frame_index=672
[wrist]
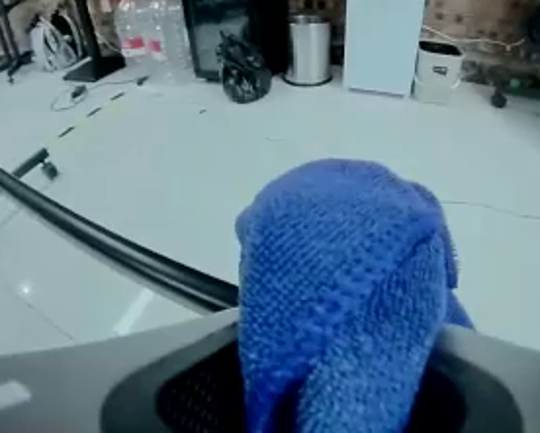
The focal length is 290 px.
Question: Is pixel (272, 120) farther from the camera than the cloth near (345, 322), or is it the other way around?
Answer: pixel (272, 120)

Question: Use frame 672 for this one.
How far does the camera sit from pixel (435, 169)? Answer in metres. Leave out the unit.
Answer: 0.752

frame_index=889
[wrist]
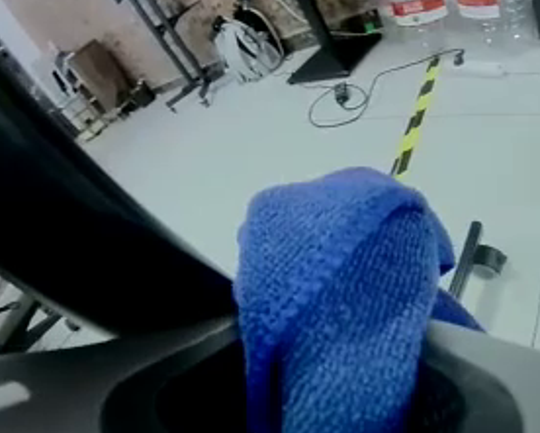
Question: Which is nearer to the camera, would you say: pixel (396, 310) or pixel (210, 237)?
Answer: pixel (396, 310)

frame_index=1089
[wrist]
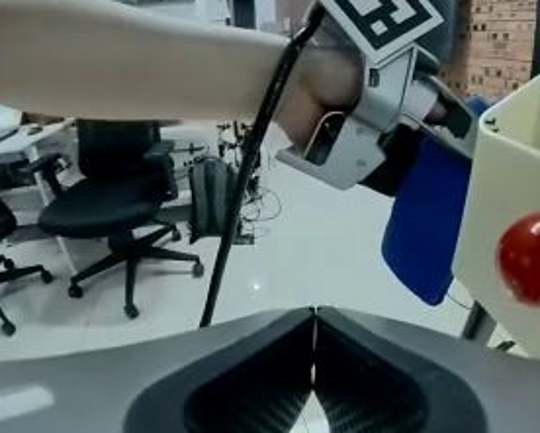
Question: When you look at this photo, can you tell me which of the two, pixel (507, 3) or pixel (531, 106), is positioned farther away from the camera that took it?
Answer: pixel (507, 3)

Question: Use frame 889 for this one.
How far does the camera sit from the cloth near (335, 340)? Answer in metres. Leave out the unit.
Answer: 0.067

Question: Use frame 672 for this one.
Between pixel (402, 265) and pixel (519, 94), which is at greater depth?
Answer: pixel (519, 94)

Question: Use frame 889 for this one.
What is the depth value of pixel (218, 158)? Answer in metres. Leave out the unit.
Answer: 1.294

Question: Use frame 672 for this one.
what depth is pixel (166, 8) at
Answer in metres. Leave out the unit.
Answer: 1.144

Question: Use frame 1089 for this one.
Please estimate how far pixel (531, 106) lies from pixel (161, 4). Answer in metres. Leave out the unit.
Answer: 2.292

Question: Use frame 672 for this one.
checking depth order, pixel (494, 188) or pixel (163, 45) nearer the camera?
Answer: pixel (494, 188)

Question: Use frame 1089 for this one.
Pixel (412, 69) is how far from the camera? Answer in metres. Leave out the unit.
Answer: 0.162

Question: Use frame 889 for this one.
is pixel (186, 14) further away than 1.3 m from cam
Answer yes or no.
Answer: Yes.

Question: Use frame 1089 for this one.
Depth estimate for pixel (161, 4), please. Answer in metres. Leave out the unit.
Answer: 1.710

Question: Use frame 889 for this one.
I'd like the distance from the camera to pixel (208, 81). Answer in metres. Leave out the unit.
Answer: 1.987

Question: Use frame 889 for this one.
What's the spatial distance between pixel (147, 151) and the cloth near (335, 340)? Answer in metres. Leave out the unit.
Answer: 2.168

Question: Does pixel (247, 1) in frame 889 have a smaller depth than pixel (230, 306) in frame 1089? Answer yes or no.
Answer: No.

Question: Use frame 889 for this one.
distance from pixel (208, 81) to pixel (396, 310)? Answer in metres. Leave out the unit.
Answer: 2.206

